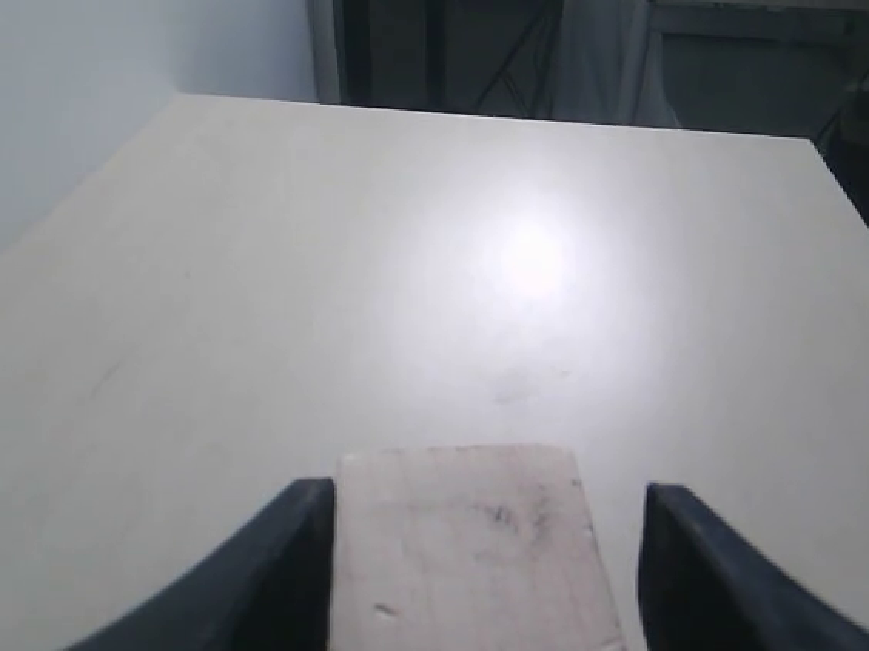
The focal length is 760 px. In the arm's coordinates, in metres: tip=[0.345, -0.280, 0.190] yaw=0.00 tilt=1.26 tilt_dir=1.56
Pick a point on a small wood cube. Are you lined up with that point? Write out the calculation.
Small wood cube: at (478, 624)
Where the gripper would land if lowered vertically: (500, 537)
Offset right in the image ≈ -0.003 m
Offset up in the image ≈ -0.019 m
Image right, in the arm's axes = (cos(yaw), sin(yaw)) = (cos(0.00), sin(0.00)) = (1.000, 0.000)
Image up, in the arm's axes = (-sin(yaw), cos(yaw)) = (0.000, 1.000)
Move = offset right · image right + offset up · image up = -0.003 · (1.000, 0.000) + (-0.019) · (0.000, 1.000) = (-0.003, -0.019) m
Target = tip + move = (0.345, -0.280) + (-0.003, -0.019) = (0.342, -0.299) m
Length of the move = √((-0.003)² + (-0.019)²) = 0.019 m
Lined up (within 0.02 m)? 0.019 < 0.02, so yes
